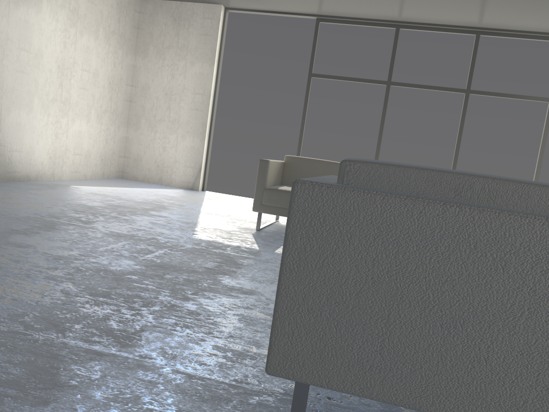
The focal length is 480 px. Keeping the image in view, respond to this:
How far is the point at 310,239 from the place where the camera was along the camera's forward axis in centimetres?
100

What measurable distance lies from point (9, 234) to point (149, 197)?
8.29ft

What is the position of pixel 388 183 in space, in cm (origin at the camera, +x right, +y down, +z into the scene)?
(25, -5, 102)

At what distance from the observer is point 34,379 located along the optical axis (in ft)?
3.90

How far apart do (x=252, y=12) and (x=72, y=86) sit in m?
2.52

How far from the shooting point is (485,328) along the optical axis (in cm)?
94

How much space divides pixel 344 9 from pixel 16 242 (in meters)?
4.73

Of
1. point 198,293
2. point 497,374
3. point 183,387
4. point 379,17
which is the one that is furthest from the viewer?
point 379,17

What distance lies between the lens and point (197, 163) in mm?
6537

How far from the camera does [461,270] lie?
94 cm

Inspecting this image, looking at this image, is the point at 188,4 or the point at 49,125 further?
the point at 188,4

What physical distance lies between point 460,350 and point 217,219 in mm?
3434

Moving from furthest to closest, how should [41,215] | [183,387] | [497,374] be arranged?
[41,215] → [183,387] → [497,374]

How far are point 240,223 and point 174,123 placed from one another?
292 centimetres

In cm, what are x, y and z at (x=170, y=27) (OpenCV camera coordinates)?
(-141, -243, 648)

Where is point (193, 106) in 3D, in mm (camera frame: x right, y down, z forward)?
(-1100, -1356, 6484)

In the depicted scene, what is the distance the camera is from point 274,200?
388 cm

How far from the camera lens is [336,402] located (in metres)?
1.29

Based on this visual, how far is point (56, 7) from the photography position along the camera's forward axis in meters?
5.01

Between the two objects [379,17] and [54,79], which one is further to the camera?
[379,17]

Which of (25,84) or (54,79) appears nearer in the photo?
(25,84)

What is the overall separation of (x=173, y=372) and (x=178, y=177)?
5453 mm

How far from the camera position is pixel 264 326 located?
1.78 m
